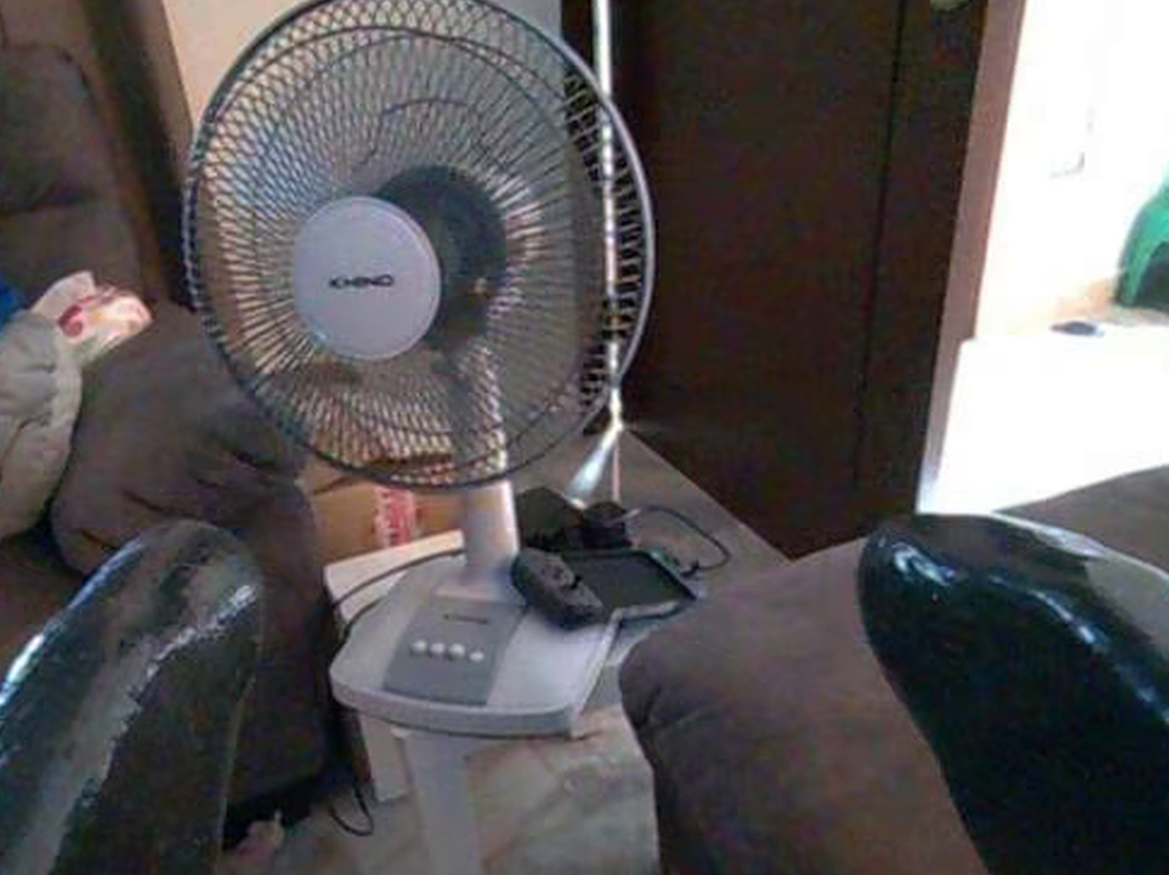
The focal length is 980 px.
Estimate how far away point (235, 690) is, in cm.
9.1
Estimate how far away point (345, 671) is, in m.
0.882
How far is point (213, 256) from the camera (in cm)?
72.7
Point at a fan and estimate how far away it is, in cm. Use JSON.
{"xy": [415, 203], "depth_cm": 66.1}
